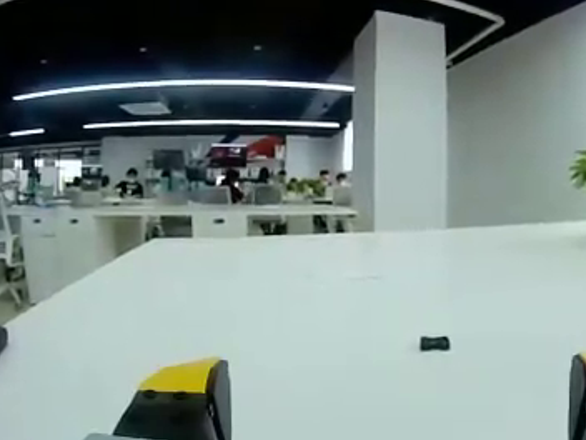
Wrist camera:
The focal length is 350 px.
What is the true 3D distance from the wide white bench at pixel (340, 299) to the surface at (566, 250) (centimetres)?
58 cm
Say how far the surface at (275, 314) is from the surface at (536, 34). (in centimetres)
339 cm
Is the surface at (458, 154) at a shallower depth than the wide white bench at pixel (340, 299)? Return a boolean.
False
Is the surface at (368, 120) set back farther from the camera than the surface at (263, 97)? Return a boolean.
False
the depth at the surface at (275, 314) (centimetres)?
42 cm
